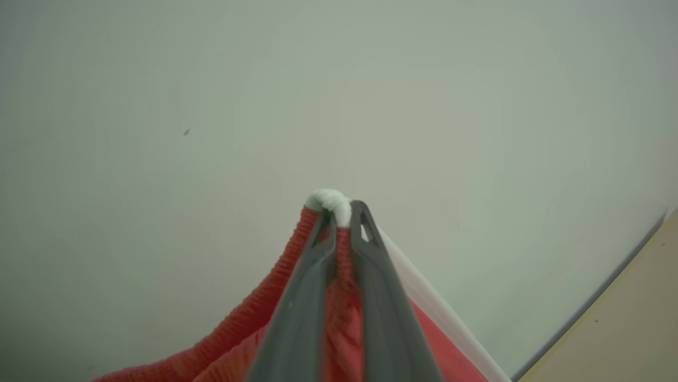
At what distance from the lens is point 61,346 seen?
0.334 metres

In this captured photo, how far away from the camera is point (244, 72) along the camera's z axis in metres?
0.312

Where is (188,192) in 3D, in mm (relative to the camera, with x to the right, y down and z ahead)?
(-205, -12, 343)

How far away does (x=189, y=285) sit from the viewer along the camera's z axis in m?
0.383

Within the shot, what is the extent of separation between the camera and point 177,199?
1.114ft

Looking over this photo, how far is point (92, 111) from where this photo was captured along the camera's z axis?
27.5 centimetres

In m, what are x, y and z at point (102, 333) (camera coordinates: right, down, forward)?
(-0.347, 0.193, 0.353)

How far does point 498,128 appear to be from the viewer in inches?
17.16

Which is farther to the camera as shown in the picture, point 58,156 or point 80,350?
point 80,350

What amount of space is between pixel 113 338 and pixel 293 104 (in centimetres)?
43.3

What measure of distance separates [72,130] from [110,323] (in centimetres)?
27.1

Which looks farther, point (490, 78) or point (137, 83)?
point (490, 78)

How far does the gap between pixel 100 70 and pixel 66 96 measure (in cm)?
4.6

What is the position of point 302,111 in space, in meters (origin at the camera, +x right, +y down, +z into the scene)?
(-0.052, -0.121, 0.346)

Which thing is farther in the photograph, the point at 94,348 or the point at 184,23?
the point at 94,348

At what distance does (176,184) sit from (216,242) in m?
0.100

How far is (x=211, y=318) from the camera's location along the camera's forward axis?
415mm

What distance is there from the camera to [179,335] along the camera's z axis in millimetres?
402

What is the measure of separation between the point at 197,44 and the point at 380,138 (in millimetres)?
257

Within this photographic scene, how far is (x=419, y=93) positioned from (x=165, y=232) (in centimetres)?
40.9

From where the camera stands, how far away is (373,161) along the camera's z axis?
387 mm
